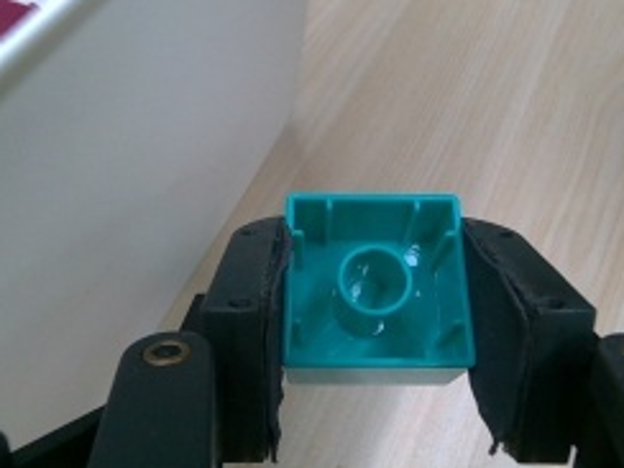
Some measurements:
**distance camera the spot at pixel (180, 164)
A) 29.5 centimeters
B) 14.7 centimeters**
B

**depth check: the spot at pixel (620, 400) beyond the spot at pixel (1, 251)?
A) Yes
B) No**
B

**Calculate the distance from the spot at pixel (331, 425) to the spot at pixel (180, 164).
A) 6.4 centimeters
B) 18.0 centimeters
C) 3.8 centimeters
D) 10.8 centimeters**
D

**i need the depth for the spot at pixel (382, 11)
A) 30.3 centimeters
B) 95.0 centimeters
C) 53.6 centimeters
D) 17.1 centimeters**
A

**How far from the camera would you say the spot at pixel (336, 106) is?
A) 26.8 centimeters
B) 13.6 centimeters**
A

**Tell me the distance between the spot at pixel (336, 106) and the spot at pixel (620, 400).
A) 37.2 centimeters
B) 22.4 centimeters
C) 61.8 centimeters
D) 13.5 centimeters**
B

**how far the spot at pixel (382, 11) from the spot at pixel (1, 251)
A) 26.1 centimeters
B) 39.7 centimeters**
A

